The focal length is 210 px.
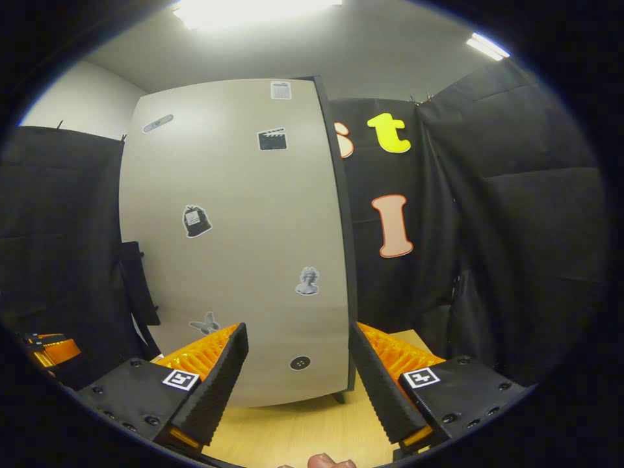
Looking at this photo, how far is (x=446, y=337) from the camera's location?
0.776 meters

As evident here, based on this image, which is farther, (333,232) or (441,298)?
(441,298)

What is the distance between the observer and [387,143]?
36.26 inches

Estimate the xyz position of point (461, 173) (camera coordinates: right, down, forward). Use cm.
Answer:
(69.6, -31.5, 74.2)

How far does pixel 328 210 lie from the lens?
12.78 inches

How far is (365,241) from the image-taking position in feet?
2.895

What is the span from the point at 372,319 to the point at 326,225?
76.4 centimetres

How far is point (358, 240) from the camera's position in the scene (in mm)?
880

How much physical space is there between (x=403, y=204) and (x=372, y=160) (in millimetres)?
276

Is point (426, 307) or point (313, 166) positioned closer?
point (313, 166)

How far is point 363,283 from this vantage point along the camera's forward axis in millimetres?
872

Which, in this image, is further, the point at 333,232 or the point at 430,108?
the point at 430,108

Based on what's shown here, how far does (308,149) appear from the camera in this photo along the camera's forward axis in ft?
1.035

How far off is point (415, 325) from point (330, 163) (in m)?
0.982

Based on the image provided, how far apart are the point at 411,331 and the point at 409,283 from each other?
269mm

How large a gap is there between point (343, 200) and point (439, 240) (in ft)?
2.564

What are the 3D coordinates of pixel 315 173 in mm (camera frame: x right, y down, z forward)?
(7, -108, 319)

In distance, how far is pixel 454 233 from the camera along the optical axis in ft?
2.749

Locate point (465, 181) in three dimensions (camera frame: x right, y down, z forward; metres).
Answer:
(0.700, -0.271, 0.732)

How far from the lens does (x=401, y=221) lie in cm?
89.6

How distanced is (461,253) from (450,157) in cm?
52.5
